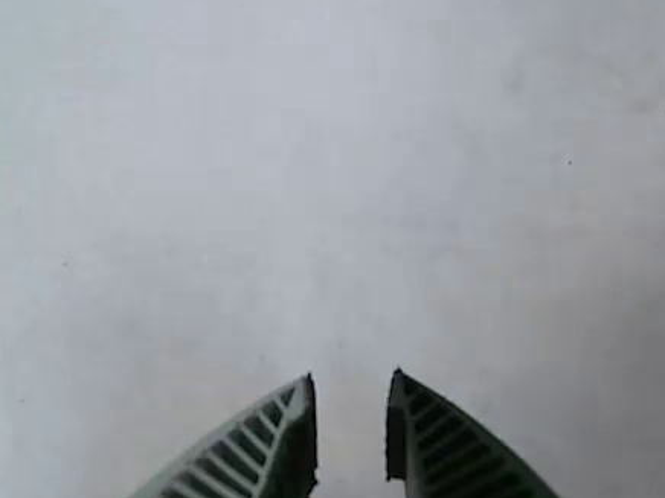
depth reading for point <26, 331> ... 16 cm.
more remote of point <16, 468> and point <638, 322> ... Point <16, 468>.
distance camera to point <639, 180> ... 14 cm.
